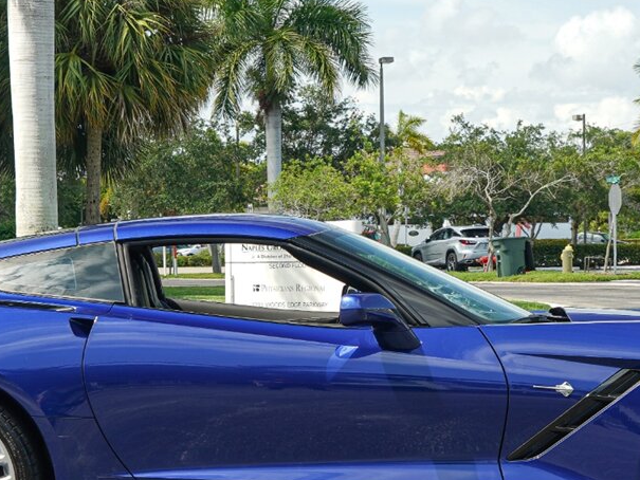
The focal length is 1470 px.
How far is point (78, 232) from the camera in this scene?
559 cm

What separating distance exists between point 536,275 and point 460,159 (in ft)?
40.0

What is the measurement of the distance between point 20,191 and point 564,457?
33.6 feet

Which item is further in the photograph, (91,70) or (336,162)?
(336,162)

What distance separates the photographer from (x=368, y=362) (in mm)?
5136

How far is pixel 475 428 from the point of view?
5100 millimetres

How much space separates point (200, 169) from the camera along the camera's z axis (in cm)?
5950

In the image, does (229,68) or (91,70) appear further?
(229,68)

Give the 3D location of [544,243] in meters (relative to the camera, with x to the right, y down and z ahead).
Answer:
(8.14, 0.13, 53.14)

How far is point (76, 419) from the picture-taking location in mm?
5171

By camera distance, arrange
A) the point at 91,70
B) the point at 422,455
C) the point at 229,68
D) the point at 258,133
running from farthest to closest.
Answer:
the point at 258,133
the point at 229,68
the point at 91,70
the point at 422,455

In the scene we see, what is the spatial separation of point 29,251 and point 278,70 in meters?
31.5

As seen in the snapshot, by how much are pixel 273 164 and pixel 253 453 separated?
3321cm

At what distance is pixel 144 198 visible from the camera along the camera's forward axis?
61457 mm

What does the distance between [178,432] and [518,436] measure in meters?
1.20

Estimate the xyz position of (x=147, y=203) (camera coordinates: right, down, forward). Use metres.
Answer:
(-7.26, -1.53, 62.01)

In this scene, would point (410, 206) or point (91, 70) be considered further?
point (410, 206)

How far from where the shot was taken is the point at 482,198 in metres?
54.6

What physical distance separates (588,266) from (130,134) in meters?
20.9

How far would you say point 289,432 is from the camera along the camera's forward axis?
202 inches

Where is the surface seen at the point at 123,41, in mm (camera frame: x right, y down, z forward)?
(-3814, -3840, 28692)

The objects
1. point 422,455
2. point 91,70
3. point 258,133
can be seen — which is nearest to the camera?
point 422,455

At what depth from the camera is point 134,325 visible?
5.27 metres
